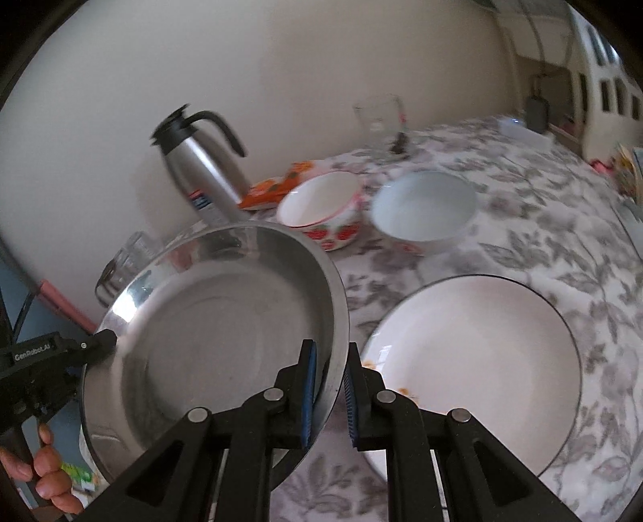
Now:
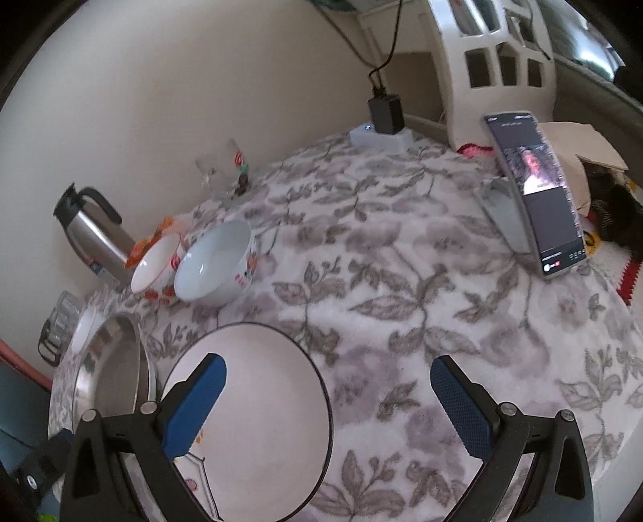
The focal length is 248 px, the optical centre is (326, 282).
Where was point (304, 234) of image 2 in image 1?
[498, 204]
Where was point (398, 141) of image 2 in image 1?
[545, 141]
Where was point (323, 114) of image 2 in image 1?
[462, 96]
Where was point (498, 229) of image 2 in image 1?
[630, 239]
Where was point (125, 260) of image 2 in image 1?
[238, 200]
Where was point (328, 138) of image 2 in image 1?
[469, 121]
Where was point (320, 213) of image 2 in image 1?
[502, 189]
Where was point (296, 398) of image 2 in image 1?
[533, 355]
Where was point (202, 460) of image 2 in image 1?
hidden
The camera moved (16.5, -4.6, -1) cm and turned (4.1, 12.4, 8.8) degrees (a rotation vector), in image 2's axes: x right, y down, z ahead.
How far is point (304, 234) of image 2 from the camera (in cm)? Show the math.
In image 1: (498, 204)
Lens distortion: too large to triangulate
Estimated depth ≈ 30.1 cm
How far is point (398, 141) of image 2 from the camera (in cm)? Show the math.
In image 1: (545, 141)
Lens distortion: too large to triangulate
Estimated depth ≈ 34.7 cm
